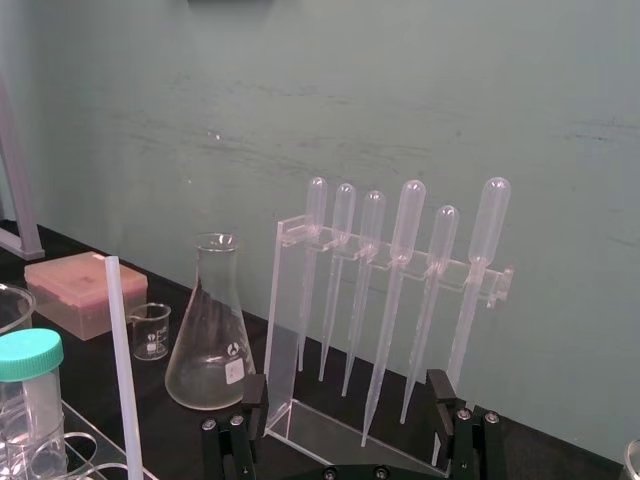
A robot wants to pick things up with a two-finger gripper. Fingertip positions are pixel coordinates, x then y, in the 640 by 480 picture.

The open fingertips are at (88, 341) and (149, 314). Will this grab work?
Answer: No

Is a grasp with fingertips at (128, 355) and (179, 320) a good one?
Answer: Yes

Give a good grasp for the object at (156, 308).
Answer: [[120, 338], [181, 332]]

